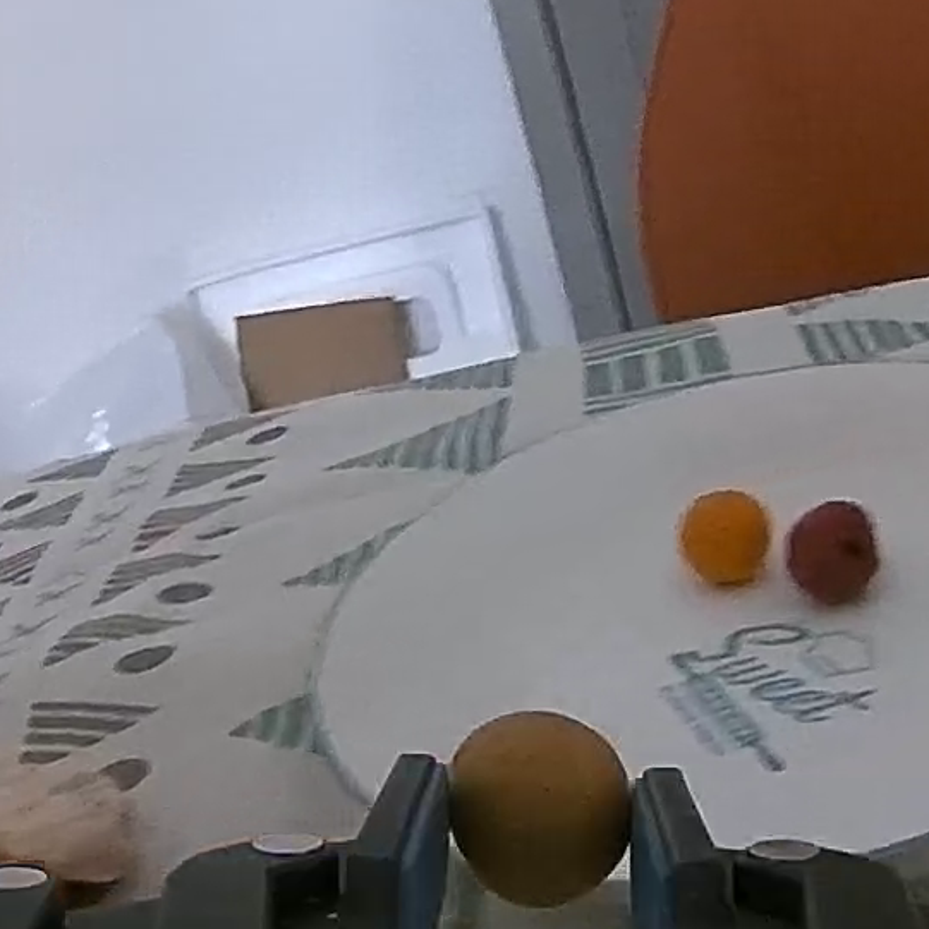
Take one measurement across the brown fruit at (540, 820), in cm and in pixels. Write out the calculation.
True size ≈ 2.1 cm
Edge pixels: (540, 713), (540, 907)
Size in the image = 907 - 713 = 194 px
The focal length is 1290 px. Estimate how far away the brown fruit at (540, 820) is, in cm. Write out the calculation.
Depth = focal length × true size / size in the image = 1290 × 2.1 / 194 = 14.0 cm
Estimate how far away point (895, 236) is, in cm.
73.1
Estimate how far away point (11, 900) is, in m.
0.084
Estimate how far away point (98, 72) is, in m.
1.703
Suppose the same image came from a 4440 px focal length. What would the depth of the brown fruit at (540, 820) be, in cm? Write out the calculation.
Depth = focal length × true size / size in the image = 4440 × 2.1 / 194 = 48.1 cm
